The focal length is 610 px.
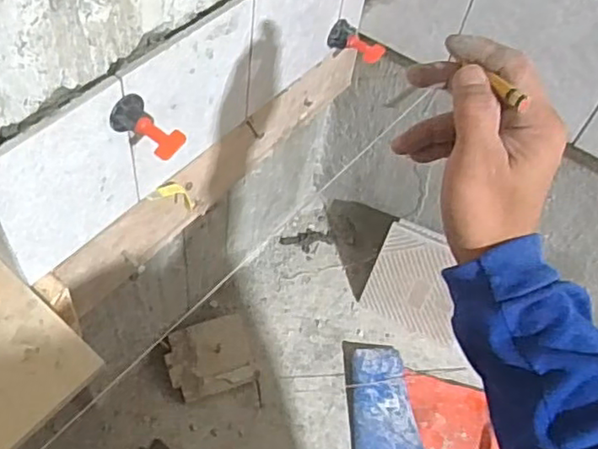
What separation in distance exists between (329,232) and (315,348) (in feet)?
0.660

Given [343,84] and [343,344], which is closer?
[343,84]

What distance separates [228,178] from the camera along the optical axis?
683 mm

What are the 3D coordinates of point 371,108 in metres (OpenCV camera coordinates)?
(0.092, -0.155, 0.828)

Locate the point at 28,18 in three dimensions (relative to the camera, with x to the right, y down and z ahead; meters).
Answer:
(-0.174, -0.132, 0.370)

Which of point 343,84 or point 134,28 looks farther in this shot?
point 343,84

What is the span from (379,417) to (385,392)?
0.124ft

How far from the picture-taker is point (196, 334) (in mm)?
852

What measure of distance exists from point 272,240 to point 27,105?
1.994 feet

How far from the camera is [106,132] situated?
0.458 meters

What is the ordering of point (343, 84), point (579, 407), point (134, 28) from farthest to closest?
point (343, 84) > point (134, 28) > point (579, 407)

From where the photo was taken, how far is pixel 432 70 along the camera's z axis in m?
0.385

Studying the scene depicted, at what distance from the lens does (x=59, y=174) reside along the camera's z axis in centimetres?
44.0

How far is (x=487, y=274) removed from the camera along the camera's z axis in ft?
1.148

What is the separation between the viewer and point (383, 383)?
0.871 metres

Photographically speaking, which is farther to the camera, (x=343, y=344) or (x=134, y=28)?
(x=343, y=344)

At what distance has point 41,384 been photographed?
1.438 ft

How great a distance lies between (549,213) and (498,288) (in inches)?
18.41

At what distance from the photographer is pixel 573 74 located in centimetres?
61.2

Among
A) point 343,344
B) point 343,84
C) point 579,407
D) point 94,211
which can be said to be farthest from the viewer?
point 343,344

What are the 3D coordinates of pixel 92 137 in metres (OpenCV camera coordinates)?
(-0.157, -0.066, 0.446)

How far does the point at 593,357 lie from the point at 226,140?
395mm

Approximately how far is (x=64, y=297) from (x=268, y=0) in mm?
313
